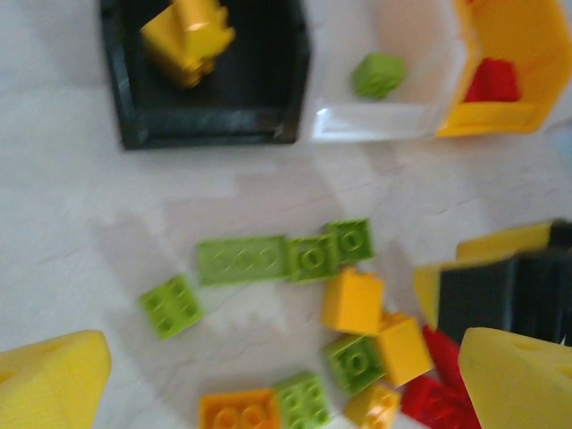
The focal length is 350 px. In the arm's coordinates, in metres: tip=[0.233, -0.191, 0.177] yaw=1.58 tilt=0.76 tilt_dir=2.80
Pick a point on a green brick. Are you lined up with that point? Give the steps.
Green brick: pixel (377, 73)
Spot straight below the gripper: (210, 322)
Offset right in the picture ≈ 0.121 m
Offset up in the picture ≈ 0.192 m
Picture right, in the arm's axes = (cos(yaw), sin(yaw)) = (cos(1.58), sin(1.58)) = (-0.009, 1.000)
Picture up, in the arm's axes = (-sin(yaw), cos(yaw)) = (-1.000, -0.009)
Move = offset right * picture right + offset up * picture up = 0.121 * (-0.009, 1.000) + 0.192 * (-1.000, -0.009) = (-0.193, 0.119) m
Target = tip + move = (0.233, -0.191) + (-0.193, 0.119) = (0.040, -0.072) m
Distance to move = sqrt((-0.193)^2 + 0.119^2) = 0.227 m
Lined up (within 0.02 m)? 0.227 >= 0.02, so no
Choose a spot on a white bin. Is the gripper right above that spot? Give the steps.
White bin: pixel (375, 125)
Spot straight below the gripper: (210, 322)
Offset right in the picture ≈ 0.114 m
Offset up in the picture ≈ 0.144 m
Picture right, in the arm's axes = (cos(yaw), sin(yaw)) = (cos(1.58), sin(1.58)) = (-0.009, 1.000)
Picture up, in the arm's axes = (-sin(yaw), cos(yaw)) = (-1.000, -0.009)
Move = offset right * picture right + offset up * picture up = 0.114 * (-0.009, 1.000) + 0.144 * (-1.000, -0.009) = (-0.145, 0.113) m
Target = tip + move = (0.233, -0.191) + (-0.145, 0.113) = (0.088, -0.078) m
Distance to move = sqrt((-0.145)^2 + 0.113^2) = 0.184 m
Lined up (within 0.02 m)? 0.184 >= 0.02, so no
